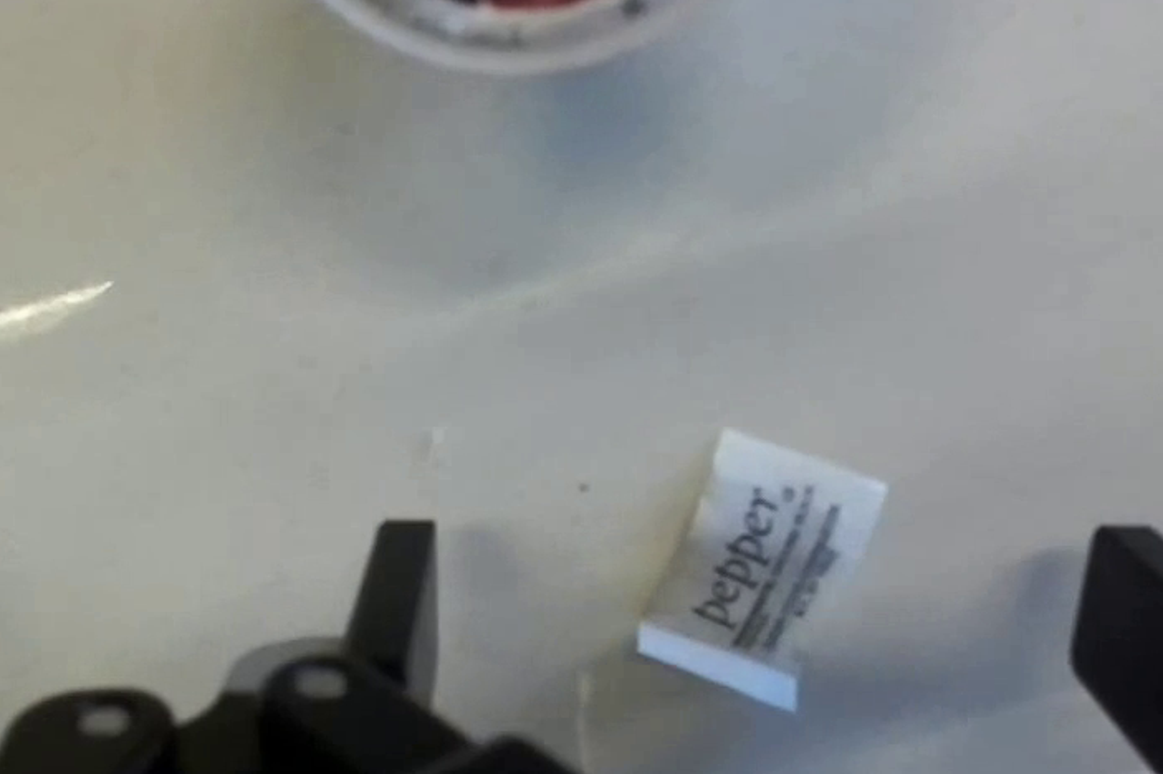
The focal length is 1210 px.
Prompt: What depth does the camera see the small white sachet at? Use meters. Leave out the unit.
Response: 0.170

Prompt: Can you estimate how wide the small white sachet actually is? Use meters. Leave out the unit.
Response: 0.022

Prompt: How far does the small white sachet extend at its longest? Use meters. Leave out the unit.
Response: 0.036

